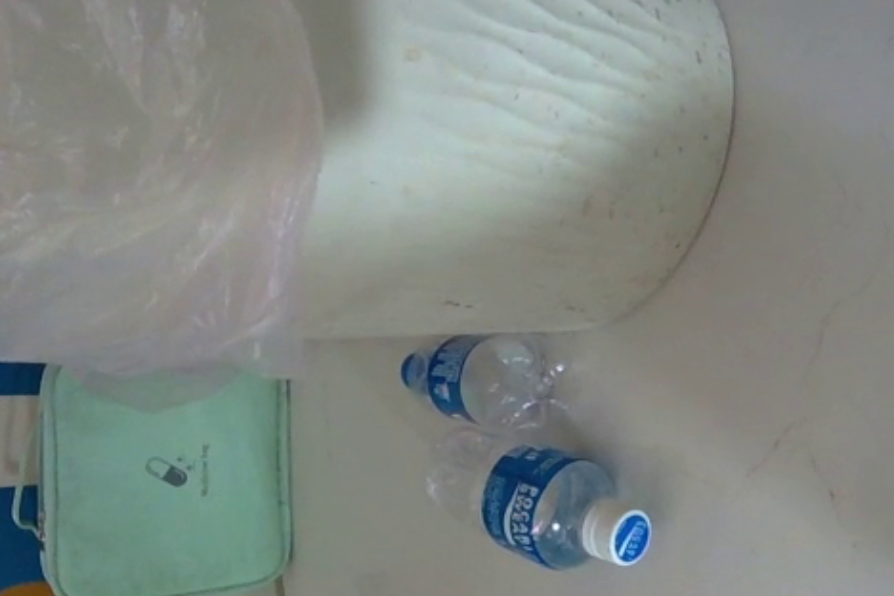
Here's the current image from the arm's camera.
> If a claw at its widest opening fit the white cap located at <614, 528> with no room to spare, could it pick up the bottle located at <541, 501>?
No
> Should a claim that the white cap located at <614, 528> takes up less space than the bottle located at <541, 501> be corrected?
No
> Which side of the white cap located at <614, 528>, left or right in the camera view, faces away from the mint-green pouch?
Right
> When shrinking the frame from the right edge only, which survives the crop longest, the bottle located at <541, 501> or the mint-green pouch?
The mint-green pouch
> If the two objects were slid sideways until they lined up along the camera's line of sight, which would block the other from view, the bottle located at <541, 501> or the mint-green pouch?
The bottle
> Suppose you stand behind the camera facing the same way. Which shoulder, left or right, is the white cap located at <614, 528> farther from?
Left
